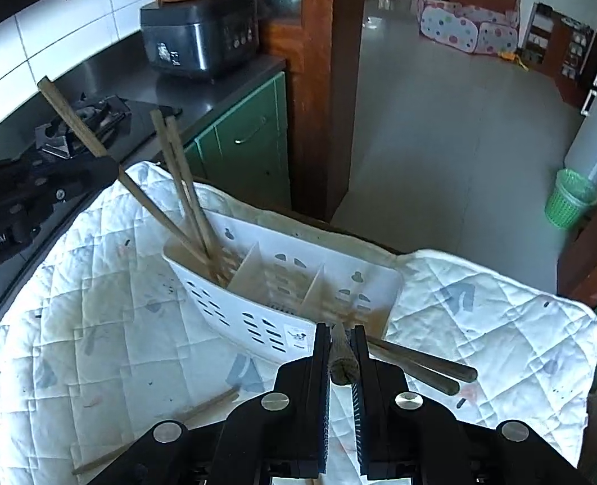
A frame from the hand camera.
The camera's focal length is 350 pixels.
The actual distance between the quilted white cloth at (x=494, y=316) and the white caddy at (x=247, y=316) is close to 287mm.
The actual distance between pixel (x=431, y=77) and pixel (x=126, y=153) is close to 2636mm.
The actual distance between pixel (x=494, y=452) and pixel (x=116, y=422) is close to 392mm.
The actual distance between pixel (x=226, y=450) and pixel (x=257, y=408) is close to 16mm.
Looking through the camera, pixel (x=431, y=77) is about 2502mm away.
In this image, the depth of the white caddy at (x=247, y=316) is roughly 278mm.
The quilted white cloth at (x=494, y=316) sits 358mm from the camera.
